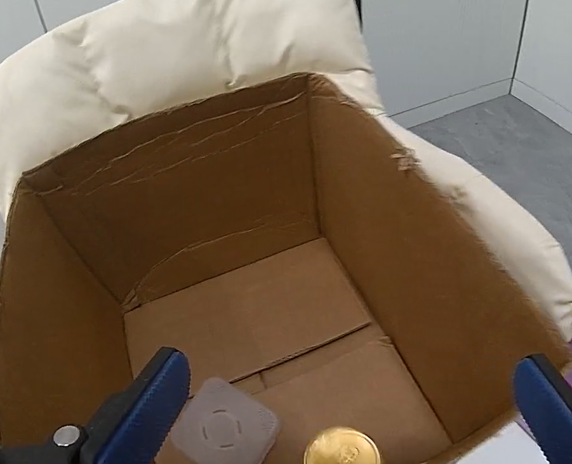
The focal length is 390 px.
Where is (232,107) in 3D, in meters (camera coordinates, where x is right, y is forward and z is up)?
(-0.048, 0.322, 0.106)

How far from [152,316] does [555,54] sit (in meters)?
1.508

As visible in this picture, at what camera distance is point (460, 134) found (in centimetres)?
124.3

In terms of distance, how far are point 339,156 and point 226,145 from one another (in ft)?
0.340

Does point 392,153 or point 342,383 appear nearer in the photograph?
point 392,153

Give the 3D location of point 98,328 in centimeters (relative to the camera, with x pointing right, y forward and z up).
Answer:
(-18.9, 35.0, -9.2)

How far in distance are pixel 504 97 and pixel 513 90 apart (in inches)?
2.46

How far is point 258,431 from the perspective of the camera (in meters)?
0.305

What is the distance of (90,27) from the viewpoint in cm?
39.0

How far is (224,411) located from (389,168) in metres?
0.246

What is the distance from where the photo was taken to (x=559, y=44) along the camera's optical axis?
3.420 feet

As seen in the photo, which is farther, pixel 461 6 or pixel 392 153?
pixel 461 6

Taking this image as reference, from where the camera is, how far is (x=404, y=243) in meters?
0.265

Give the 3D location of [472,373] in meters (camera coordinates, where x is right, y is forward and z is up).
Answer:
(0.120, 0.225, -0.094)

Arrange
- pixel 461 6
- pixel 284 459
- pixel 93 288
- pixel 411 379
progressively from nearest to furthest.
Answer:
pixel 284 459 → pixel 411 379 → pixel 93 288 → pixel 461 6

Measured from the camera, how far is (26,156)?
14.57 inches

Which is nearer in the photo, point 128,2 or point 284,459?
point 284,459

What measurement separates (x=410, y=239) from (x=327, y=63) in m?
0.295

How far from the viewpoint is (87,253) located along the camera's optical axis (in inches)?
14.42

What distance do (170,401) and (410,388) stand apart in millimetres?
299

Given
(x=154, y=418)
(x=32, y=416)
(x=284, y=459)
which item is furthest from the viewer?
(x=284, y=459)

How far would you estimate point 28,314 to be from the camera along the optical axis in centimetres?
23.1

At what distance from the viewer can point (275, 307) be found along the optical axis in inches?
16.47
